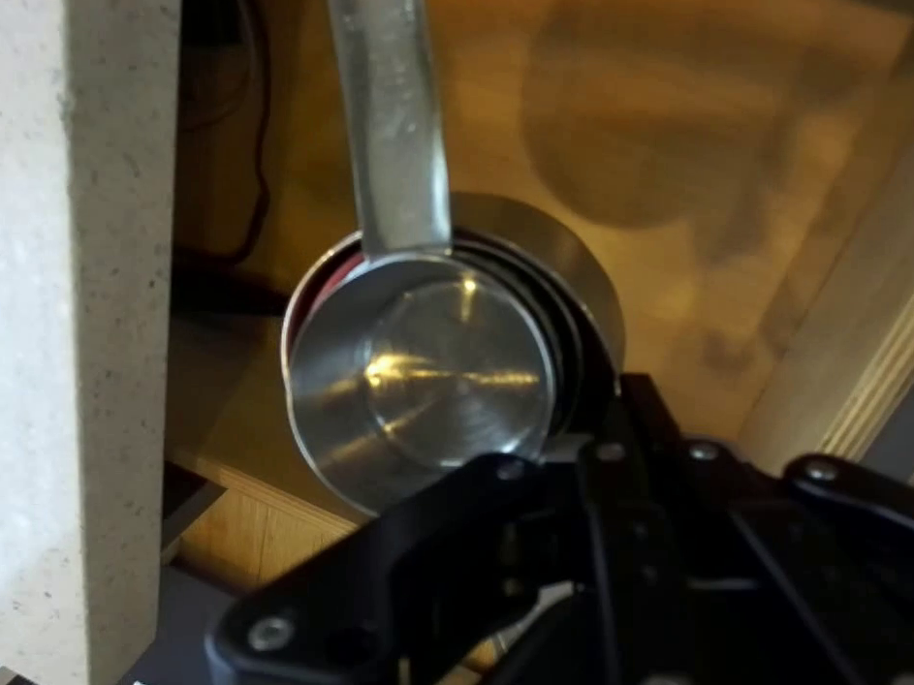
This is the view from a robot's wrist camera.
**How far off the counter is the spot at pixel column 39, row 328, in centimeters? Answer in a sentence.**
Its height is 0.0 cm.

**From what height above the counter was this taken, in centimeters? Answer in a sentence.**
It's 12.0 cm up.

